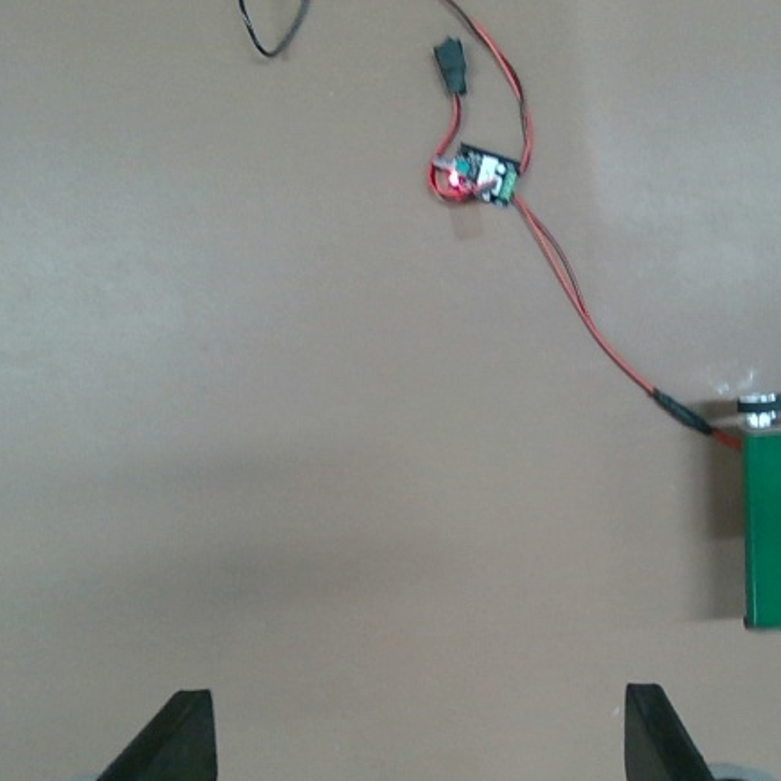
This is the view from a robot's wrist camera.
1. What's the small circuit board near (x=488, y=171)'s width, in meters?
0.033 meters
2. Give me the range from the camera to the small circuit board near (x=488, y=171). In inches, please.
20.9 inches
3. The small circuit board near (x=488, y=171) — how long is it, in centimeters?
4.8 centimeters
